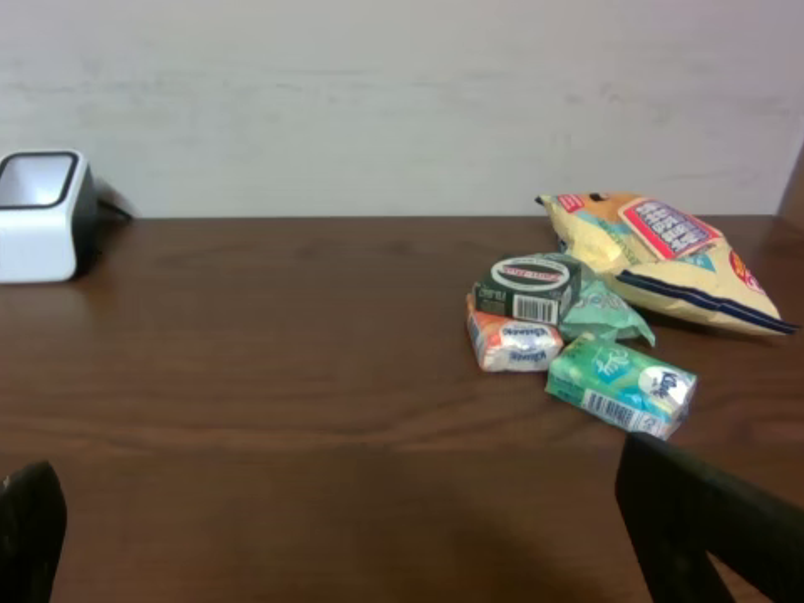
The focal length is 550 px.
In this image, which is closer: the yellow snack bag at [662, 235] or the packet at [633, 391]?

packet

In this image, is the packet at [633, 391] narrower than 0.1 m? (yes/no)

yes

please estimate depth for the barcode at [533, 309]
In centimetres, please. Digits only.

38

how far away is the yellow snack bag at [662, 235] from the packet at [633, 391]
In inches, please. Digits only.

8

